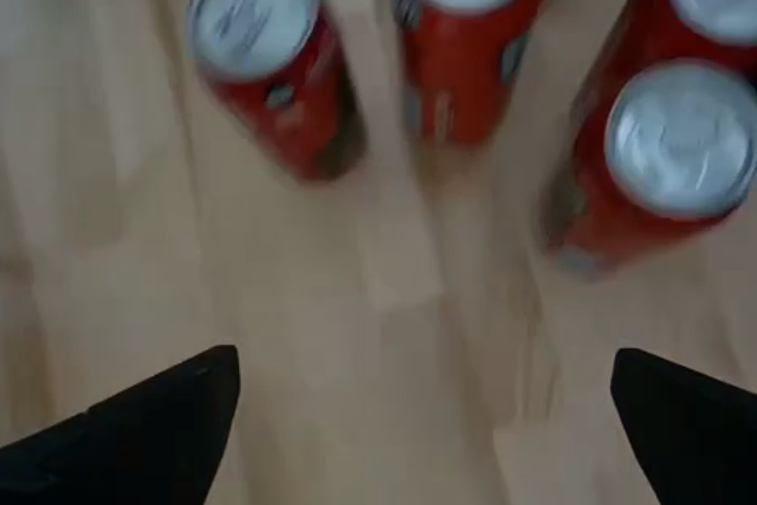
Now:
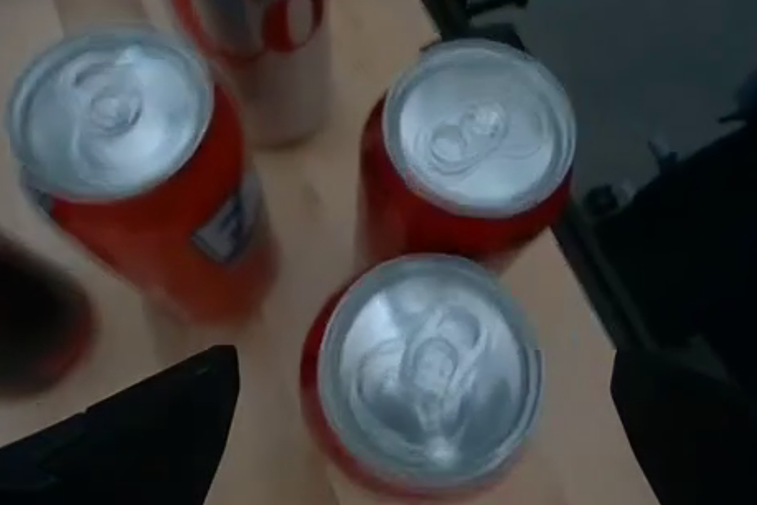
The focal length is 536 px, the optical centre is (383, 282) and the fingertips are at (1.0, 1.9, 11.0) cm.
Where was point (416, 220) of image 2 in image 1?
[674, 44]
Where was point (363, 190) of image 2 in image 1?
[620, 31]
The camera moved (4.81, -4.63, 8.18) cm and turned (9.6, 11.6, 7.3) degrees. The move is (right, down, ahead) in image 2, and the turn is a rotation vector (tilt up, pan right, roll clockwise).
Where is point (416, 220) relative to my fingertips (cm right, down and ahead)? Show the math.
In image 1: (674, 44)
Lens distortion: small
With the camera's turn undone = (674, 44) rotated by (-9.6, -11.6, -7.3) degrees = (512, 135)
Shift in x = 512 − 416 = 96 px
Pixels from centre = 512 − 383 = 129 px
Depth = (focal length × move right − pixels from centre × move ahead) ÷ shift = (536 × 4.81 − 129 × 8.18) ÷ 96 = (2578.16 − 1055.22) ÷ 96 = 1522.94 ÷ 96 = 15.9 cm
Right of the camera = (x − centre x) × depth ÷ focal length = (416 − 383) × 15.9 ÷ 536 = 1.0 cm
Down from the camera = (y − centre y) × depth ÷ focal length = (220 − 282) × 15.9 ÷ 536 = -1.8 cm
Offset = (right, down, depth) − fingertips = (1.0, -1.8, 15.9) − (1.0, 1.9, 11.0) = (0.0, -3.7, 4.9) cm
Would closing now pinch that exact spot? no
